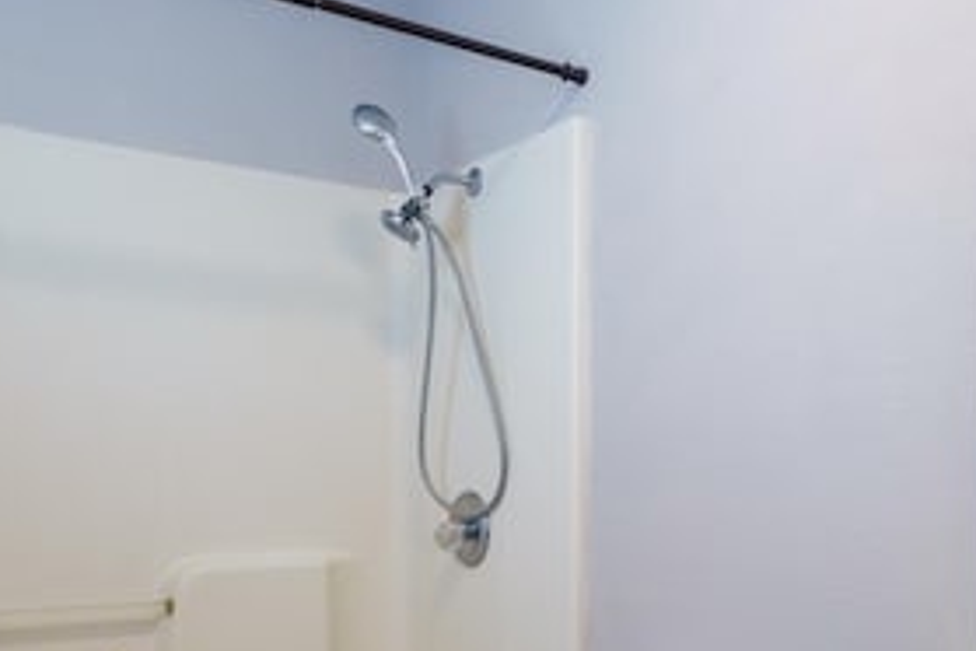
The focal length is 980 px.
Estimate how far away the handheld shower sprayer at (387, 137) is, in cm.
232.4
